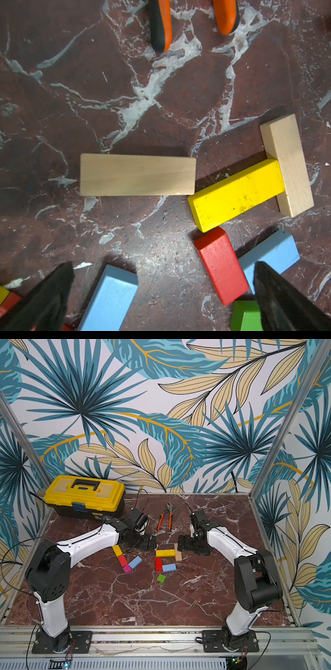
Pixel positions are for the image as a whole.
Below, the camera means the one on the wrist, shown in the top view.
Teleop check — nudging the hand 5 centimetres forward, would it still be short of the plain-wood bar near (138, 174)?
yes
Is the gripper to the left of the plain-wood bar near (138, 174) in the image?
no
